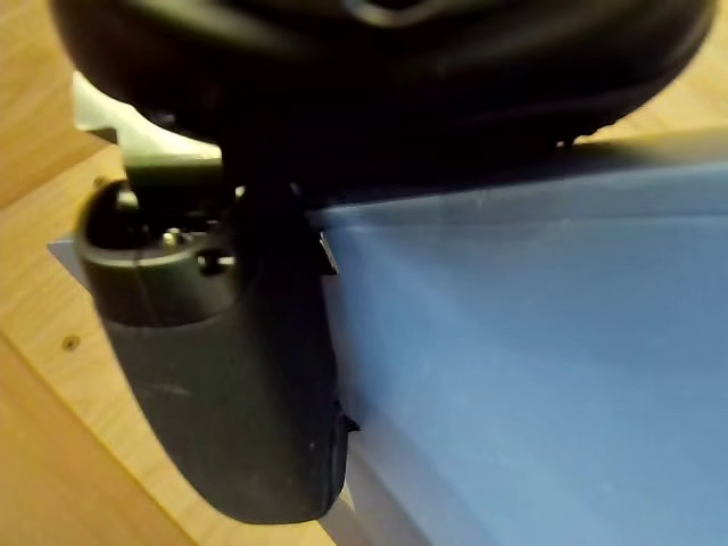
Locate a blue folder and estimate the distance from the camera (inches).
[535, 340], 2.1 in
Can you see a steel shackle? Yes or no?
No
